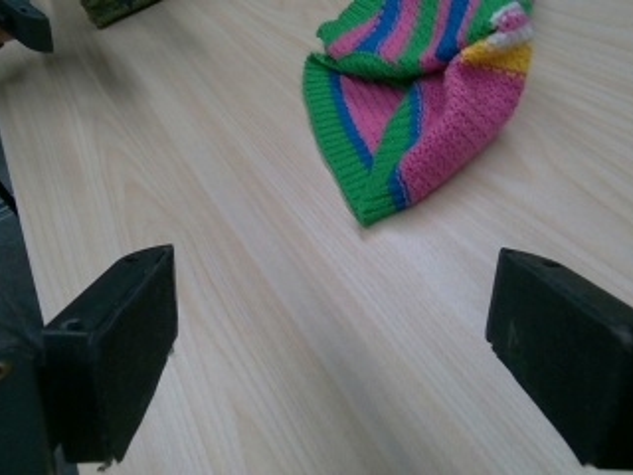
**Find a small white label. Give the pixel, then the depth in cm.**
Not in this picture

**Locate the garment with one point.**
x=426, y=94

**Distance, the point at x=448, y=424 to the point at x=550, y=353 (cm)? Just the number.**
9.1

